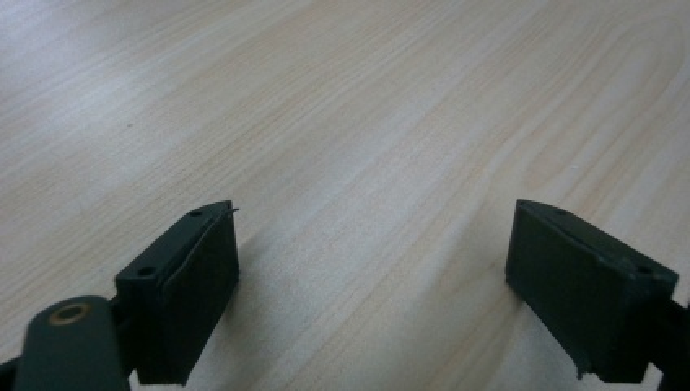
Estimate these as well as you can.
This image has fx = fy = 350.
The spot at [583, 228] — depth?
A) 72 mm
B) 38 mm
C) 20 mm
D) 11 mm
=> A
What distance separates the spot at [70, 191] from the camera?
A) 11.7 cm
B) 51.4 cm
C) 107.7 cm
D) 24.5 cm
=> A
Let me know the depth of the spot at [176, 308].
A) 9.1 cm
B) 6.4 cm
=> B
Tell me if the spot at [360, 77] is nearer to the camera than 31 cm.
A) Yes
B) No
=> A
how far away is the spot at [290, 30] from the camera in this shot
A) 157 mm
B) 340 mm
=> A
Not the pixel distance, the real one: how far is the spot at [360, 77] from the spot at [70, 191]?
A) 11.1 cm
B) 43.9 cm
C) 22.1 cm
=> A
